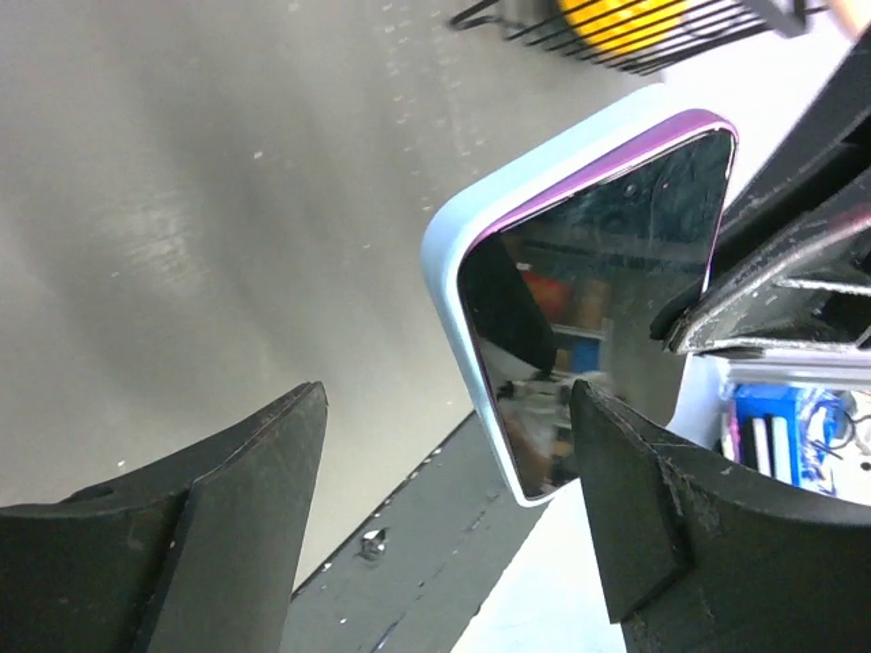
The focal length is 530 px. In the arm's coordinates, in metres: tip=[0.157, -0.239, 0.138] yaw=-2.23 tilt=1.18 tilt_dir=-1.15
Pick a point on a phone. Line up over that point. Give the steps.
Phone: at (558, 257)
Going straight down, the gripper lands at: (445, 395)
Offset right in the picture ≈ -0.008 m (measured in the arm's xy plane; from this camera angle, the point appears right of the landing spot)
Offset up in the picture ≈ 0.032 m
Picture right, in the arm's axes = (cos(yaw), sin(yaw)) = (cos(-2.23), sin(-2.23)) = (-0.612, -0.790)
Picture up, in the arm's axes = (-sin(yaw), cos(yaw)) = (0.790, -0.612)
Move = offset right × picture right + offset up × picture up = -0.008 × (-0.612, -0.790) + 0.032 × (0.790, -0.612) = (0.030, -0.013) m
Goal = tip + move = (0.157, -0.239) + (0.030, -0.013) = (0.187, -0.252) m
Distance to move = √(0.030² + (-0.013)²) = 0.033 m
Lined up before the move (within 0.02 m)? 0.033 ≥ 0.02, so no
